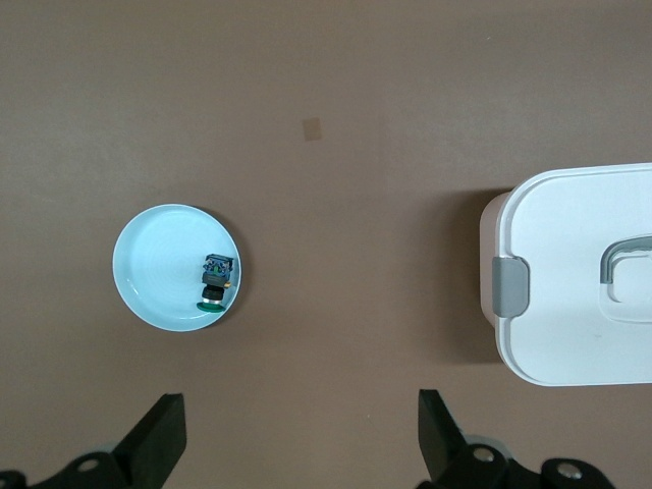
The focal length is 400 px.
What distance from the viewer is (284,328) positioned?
0.59m

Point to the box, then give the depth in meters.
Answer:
[576, 276], 0.416 meters

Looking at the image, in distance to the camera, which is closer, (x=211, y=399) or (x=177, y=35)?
(x=177, y=35)

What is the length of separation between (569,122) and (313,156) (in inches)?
14.03

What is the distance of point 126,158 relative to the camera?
561 mm

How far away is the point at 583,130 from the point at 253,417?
25.03 inches

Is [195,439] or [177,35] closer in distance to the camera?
[177,35]

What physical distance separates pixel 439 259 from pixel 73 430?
2.068ft

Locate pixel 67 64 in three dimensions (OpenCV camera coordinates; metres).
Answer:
(-0.364, -0.257, 0.545)

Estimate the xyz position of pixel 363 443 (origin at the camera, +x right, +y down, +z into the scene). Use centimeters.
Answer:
(5.3, 30.4, 61.2)

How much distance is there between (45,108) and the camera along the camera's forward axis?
554mm

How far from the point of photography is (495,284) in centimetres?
42.2

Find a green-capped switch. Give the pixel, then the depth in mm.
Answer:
(215, 280), 550 mm

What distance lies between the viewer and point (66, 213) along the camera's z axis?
57.5 cm

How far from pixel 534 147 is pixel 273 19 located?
0.40 metres

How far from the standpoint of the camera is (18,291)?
593 millimetres

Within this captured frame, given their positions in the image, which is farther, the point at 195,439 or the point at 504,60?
the point at 195,439

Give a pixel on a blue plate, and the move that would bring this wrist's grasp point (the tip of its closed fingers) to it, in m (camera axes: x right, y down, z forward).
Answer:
[154, 267], offset (-0.247, -0.035, 0.416)

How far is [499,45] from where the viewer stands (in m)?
0.53

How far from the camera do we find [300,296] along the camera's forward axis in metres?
0.58
